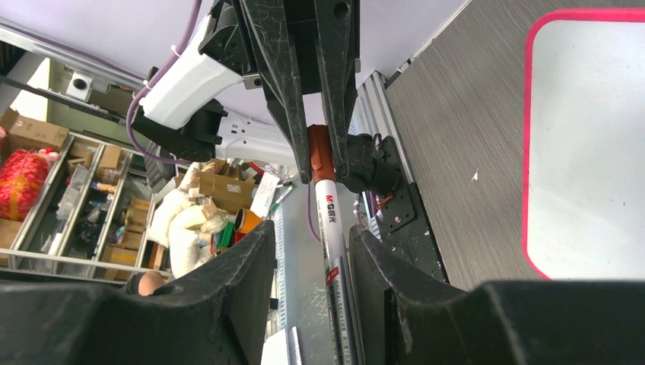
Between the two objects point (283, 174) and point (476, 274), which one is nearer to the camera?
point (476, 274)

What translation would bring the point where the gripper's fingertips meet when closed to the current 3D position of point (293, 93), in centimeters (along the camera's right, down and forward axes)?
(-0.9, -6.5, 1.6)

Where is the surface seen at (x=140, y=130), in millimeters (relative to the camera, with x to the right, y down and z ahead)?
(-235, -74, 432)

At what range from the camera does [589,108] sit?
8.75 inches

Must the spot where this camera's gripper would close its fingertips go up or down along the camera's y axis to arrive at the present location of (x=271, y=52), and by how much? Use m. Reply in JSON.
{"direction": "up", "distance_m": 0.084}

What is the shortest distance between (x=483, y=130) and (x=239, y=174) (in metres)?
3.213

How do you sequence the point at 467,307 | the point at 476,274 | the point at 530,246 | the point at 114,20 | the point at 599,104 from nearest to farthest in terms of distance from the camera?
1. the point at 467,307
2. the point at 599,104
3. the point at 530,246
4. the point at 476,274
5. the point at 114,20

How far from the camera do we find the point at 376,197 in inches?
26.12

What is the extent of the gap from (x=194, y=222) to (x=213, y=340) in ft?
10.817

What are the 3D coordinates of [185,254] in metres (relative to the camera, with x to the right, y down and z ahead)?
(-1.213, 0.616, 2.986)

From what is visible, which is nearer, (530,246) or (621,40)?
(621,40)

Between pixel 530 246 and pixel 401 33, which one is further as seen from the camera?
pixel 401 33

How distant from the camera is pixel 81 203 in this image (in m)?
3.440

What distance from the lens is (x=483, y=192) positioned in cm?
47.5

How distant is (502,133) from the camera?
1.555 feet

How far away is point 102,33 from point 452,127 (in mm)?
706

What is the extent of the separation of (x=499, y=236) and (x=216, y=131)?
0.424m

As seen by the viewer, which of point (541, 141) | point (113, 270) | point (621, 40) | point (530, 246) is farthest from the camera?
point (113, 270)

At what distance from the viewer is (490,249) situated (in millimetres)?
443

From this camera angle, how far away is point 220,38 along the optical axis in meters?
0.292

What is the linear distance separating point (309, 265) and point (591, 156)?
0.641 m

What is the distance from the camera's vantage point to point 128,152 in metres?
3.936

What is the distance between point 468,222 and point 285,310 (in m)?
0.532

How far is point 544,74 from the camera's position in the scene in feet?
0.794

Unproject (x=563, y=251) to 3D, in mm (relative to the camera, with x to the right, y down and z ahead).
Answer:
(235, 62, 312)

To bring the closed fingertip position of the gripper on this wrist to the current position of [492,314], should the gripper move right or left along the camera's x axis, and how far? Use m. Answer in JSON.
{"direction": "right", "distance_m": 0.021}

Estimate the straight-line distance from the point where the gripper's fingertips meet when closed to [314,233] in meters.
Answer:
0.679
